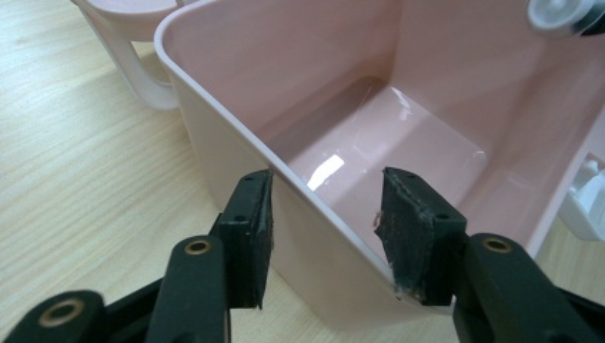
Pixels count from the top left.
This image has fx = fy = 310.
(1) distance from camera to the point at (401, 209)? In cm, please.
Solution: The camera is 8.0 cm from the point at (401, 209).
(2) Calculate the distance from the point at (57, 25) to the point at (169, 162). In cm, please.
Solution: 21.0 cm or so.
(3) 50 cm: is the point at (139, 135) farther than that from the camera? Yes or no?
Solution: no
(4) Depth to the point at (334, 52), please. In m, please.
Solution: Roughly 0.238 m from the viewpoint.
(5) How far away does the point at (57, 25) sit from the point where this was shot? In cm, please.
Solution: 30.6 cm, roughly.
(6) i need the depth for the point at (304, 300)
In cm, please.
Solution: I'd estimate 19.0 cm.
